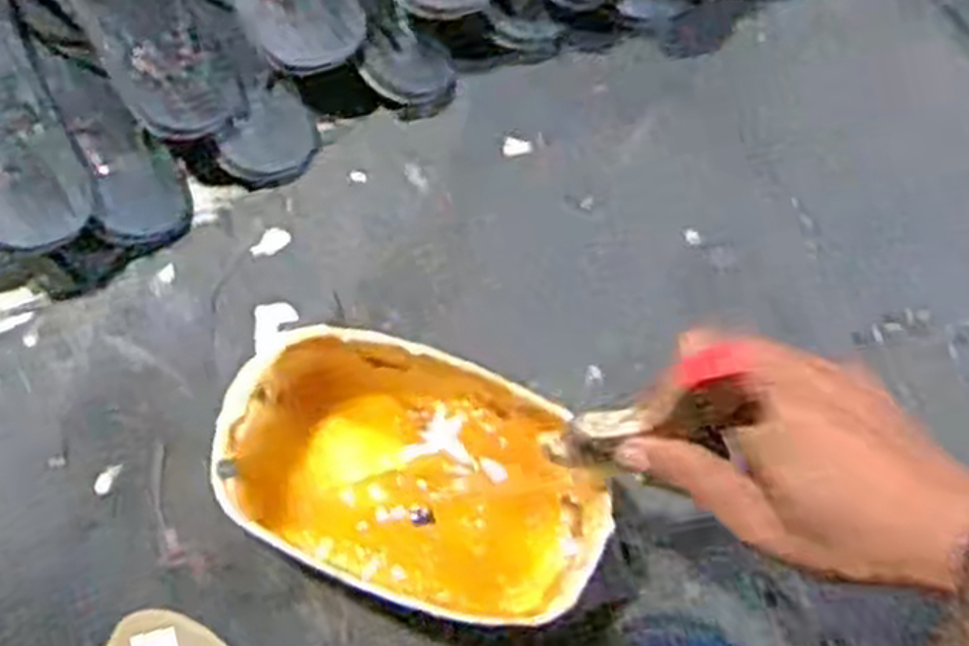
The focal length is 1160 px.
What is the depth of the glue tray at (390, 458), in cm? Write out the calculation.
Edge pixels: (221, 403), (605, 557)
Actual size ≈ 22.8 cm
Apparent size = √((605 − 221)² + (557 − 403)²) = 414 px
Distance = focal length × actual size ÷ apparent size = 1160 × 22.8 ÷ 414 = 63.9 cm
